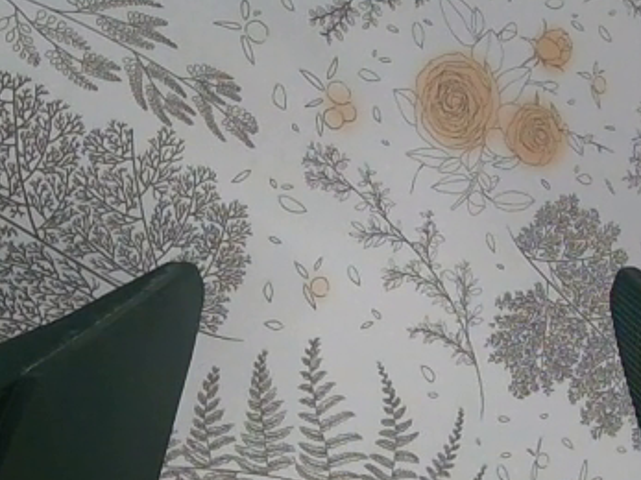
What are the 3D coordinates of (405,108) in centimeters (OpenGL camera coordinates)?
(3.3, 5.1, -27.8)

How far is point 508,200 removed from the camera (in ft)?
0.975

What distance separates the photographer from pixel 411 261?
28.2 cm

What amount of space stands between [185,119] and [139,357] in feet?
0.456

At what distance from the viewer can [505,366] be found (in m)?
0.301

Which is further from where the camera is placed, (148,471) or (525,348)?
(525,348)

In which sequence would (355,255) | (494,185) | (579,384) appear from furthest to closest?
(579,384), (494,185), (355,255)

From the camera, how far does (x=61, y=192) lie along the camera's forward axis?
237 millimetres

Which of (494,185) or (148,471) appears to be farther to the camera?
(494,185)

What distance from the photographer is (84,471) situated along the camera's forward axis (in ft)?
0.347

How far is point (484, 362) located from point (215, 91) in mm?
152

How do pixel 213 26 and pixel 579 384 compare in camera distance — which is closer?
pixel 213 26

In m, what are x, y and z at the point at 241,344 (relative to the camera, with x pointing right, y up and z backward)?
(-0.027, -0.036, -0.261)

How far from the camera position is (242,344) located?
0.261 metres

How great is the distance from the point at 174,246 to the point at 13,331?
0.054m

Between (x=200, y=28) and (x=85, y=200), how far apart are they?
0.225 ft

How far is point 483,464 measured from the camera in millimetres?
300

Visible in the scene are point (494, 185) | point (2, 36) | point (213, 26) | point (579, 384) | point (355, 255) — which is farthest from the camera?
point (579, 384)

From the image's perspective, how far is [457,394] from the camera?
11.56 inches

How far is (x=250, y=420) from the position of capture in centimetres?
26.3

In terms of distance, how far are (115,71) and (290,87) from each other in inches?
2.34

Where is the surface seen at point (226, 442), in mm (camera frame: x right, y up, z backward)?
(-32, -70, -261)

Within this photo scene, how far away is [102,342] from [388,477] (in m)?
0.199
